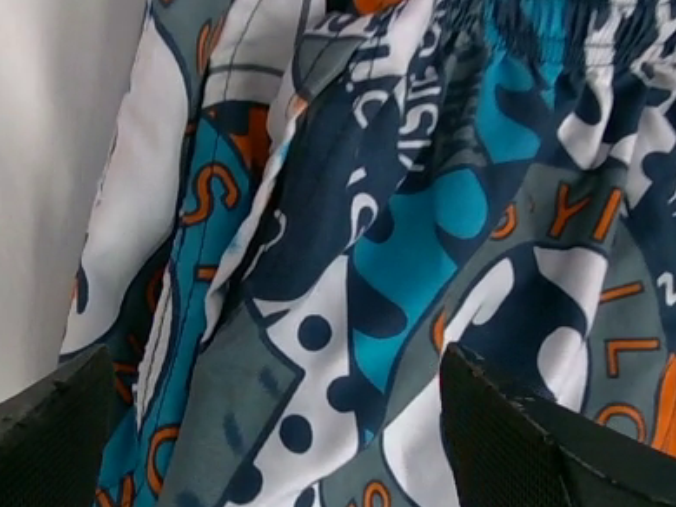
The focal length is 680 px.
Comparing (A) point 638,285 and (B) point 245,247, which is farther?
(A) point 638,285

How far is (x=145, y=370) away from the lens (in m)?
0.170

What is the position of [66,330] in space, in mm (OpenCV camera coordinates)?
(-69, 20, 167)

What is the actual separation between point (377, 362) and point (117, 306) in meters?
0.073

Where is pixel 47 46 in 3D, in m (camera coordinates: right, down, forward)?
(-0.081, -0.058, 0.184)

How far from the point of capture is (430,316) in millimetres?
202

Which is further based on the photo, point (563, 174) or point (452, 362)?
point (563, 174)

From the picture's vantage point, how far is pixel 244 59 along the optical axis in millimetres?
182

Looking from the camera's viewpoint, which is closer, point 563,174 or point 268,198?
point 268,198

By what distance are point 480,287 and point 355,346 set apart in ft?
0.203

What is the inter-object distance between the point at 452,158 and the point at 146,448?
12.0 centimetres

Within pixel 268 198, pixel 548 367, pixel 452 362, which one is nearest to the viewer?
pixel 452 362

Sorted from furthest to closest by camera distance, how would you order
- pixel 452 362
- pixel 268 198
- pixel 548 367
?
pixel 548 367 > pixel 268 198 > pixel 452 362

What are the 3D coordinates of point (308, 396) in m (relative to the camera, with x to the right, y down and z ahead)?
(-0.007, 0.039, 0.181)

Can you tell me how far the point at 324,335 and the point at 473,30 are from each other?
10.3 cm

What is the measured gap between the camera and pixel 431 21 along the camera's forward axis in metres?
0.193

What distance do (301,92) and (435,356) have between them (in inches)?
3.61

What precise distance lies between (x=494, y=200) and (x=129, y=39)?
11.9 cm

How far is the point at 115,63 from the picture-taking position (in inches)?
7.65

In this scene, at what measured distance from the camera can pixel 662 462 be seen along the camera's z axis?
0.087 metres

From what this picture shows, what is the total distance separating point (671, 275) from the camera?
26.5 cm

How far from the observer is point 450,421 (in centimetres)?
14.0

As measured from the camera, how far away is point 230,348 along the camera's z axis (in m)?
0.173
